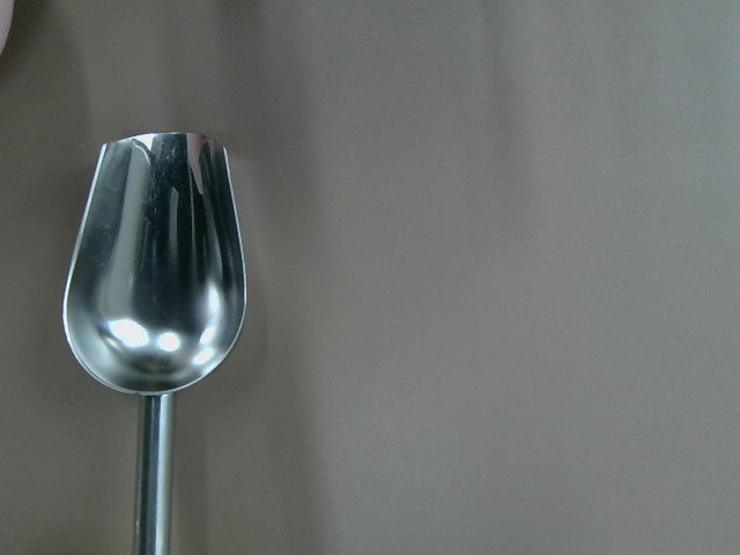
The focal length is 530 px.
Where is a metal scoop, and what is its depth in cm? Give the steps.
Position in the image: (155, 295)
Edges: (63, 323), (224, 356)
Span in pixels = sqrt((224 - 63)^2 + (356 - 323)^2) = 164 px
Real span: about 8.7 cm
Distance = focal length * real span / span in pixels = 530 * 8.7 / 164 = 28.1 cm
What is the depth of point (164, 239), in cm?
29.7
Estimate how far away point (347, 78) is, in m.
0.313
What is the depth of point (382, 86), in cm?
31.3
